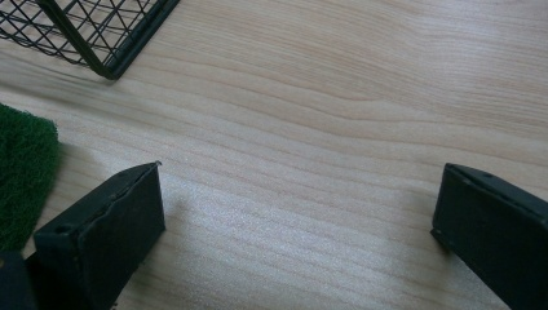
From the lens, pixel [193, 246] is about 9.3 centimeters away.
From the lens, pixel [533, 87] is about 12.2 centimeters away.
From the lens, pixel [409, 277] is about 8.8 centimeters away.
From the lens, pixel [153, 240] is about 8.3 centimeters away.
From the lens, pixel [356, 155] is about 10.7 centimeters away.
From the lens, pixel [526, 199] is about 6.1 centimeters away.
